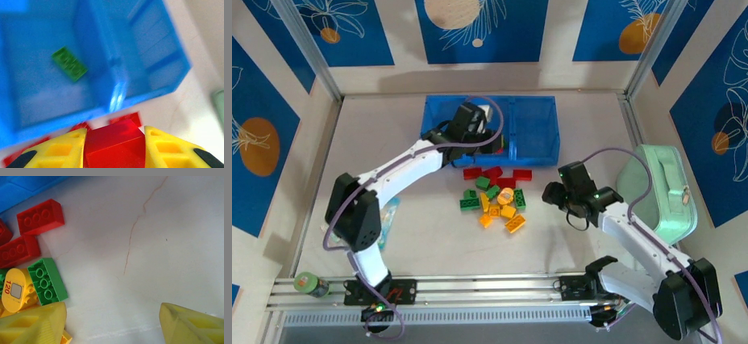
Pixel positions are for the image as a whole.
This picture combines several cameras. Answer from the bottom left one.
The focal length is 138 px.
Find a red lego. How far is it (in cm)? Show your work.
Pixel: (40, 216)
Endpoints: (18, 226), (62, 209)
Size in pixels = sqrt((62 - 18)^2 + (226 - 209)^2) = 47 px
Real size ≈ 6.7 cm
Depth = focal length * real size / size in pixels = 138 * 6.7 / 47 = 19.7 cm
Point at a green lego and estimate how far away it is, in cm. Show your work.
Pixel: (47, 285)
Endpoints: (34, 286), (60, 276)
Size in pixels = sqrt((60 - 34)^2 + (286 - 276)^2) = 28 px
Real size ≈ 3.8 cm
Depth = focal length * real size / size in pixels = 138 * 3.8 / 28 = 18.7 cm
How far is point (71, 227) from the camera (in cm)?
19.5
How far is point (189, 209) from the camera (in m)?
0.15
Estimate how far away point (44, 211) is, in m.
0.18
